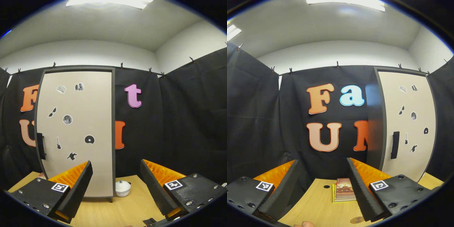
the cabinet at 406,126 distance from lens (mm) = 396
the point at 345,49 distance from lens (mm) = 1360
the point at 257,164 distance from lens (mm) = 453
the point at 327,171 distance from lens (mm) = 868
